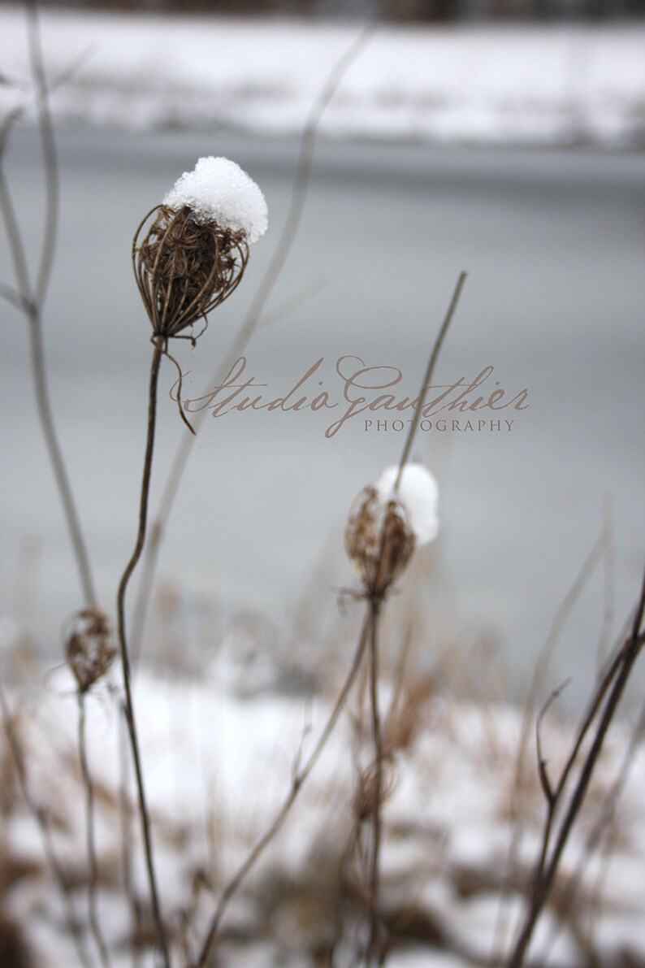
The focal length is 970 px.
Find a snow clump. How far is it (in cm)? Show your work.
Position in the image: (222, 197)
Edges: (178, 178), (266, 218)
Size in pixels = √((266 − 178)² + (218 − 178)²) = 97 px
Real size ≈ 2.7 cm
Distance from the camera = focal length × real size / size in pixels = 970 × 2.7 / 97 = 27.0 cm
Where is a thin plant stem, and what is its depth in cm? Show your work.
Position in the image: (248, 324)
Edges: (136, 658), (369, 24)
Size in pixels = √((369 − 136)² + (658 − 24)²) = 675 px
Real size ≈ 31.5 cm
Distance from the camera = focal length × real size / size in pixels = 970 × 31.5 / 675 = 45.3 cm
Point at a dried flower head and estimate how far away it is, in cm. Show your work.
Position in the image: (196, 243)
Edges: (153, 334), (237, 166)
Size in pixels = √((237 − 153)² + (334 − 166)²) = 188 px
Real size ≈ 5.3 cm
Distance from the camera = focal length × real size / size in pixels = 970 × 5.3 / 188 = 27.3 cm
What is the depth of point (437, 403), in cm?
37.4
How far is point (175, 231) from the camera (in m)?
0.269
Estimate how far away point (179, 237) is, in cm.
26.9
